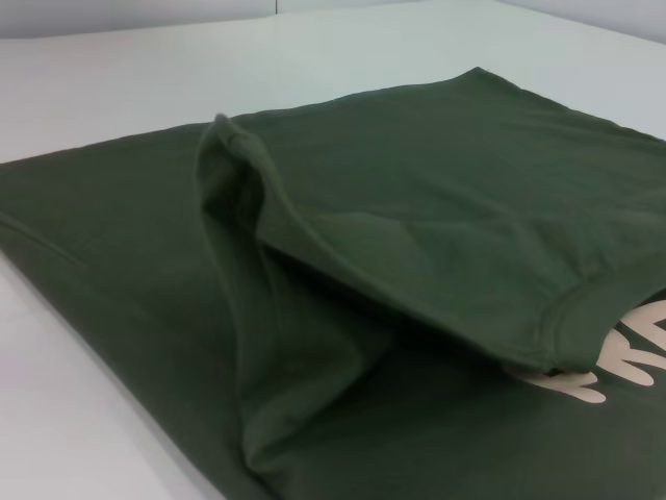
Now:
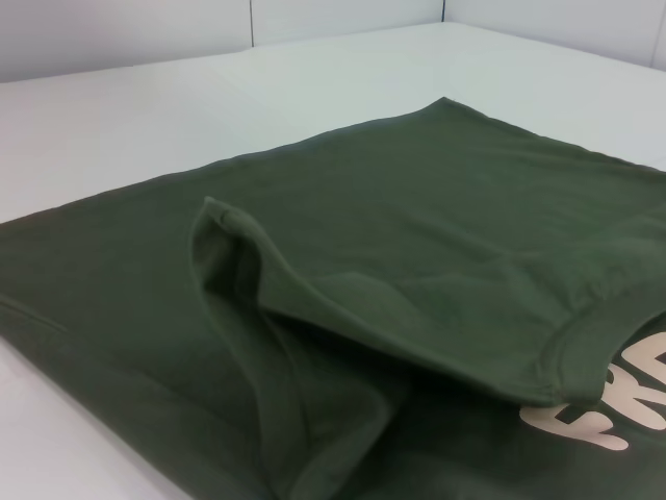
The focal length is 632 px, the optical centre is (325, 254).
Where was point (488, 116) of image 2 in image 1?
[521, 87]
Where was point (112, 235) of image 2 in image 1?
[128, 177]
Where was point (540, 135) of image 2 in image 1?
[572, 109]
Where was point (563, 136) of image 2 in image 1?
[595, 112]
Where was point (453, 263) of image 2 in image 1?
[463, 223]
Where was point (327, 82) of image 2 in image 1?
[359, 48]
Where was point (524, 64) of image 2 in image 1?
[565, 40]
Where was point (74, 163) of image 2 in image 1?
[99, 108]
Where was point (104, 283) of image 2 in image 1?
[114, 220]
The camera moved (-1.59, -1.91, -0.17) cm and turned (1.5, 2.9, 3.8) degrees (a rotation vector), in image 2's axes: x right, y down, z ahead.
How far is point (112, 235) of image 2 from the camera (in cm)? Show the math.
Same point in image 1: (128, 177)
Lens distortion: small
Corrected for the turn = (128, 177) rotated by (-1.5, -2.9, -3.8) degrees = (89, 207)
Shift in y = 207 - 235 = -28 px
Pixels from centre = 207 - 254 = -47 px
Depth = (focal length * move down - pixels from centre * move ahead) / shift = (632 * (-1.91) - (-47) * (-0.17)) / (-28) = (-1207.12 - 7.99) / (-28) = -1215.11 / (-28) = 43.4 cm
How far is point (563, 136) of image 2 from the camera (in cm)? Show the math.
Same point in image 1: (595, 112)
Lens distortion: small
Corrected for the turn = (595, 112) rotated by (-1.5, -2.9, -3.8) degrees = (547, 116)
Shift in y = 116 - 136 = -20 px
Pixels from centre = 116 - 254 = -138 px
Depth = (focal length * move down - pixels from centre * move ahead) / shift = (632 * (-1.91) - (-138) * (-0.17)) / (-20) = (-1207.12 - 23.46) / (-20) = -1230.58 / (-20) = 61.5 cm
